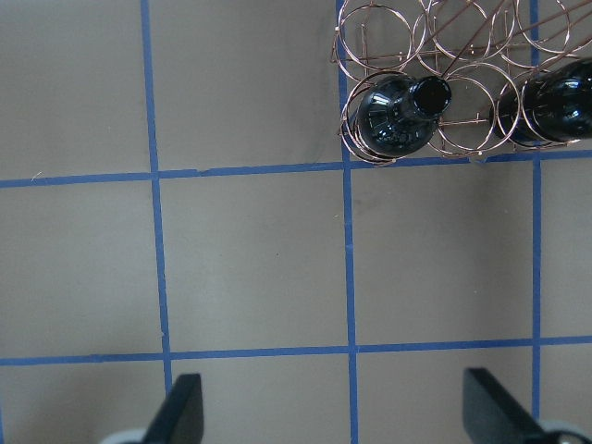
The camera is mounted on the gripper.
the depth at the point at (448, 155)? Answer in mm. No need to be exact.
=> 534 mm.
Quick one: depth of the point at (549, 92)? Answer in mm. No need to be exact.
=> 394 mm.
How much distance lies between the point at (192, 368) and the point at (225, 222), point to point? Answer in mm. No need to be exact.
=> 200 mm.
How far does the camera sit from the point at (97, 61)? Answer in mm. No need to be exact.
=> 537 mm.
Checking: how far is the point at (192, 368) from my camera right now? Answer in mm. No need to be exact.
=> 567 mm.
I need to know: is the point at (578, 370) over 1000 mm from the camera? (Y/N)
=> N.
Looking at this photo, what's the depth of the point at (428, 409)? Answer in mm. No need to be exact.
=> 565 mm.
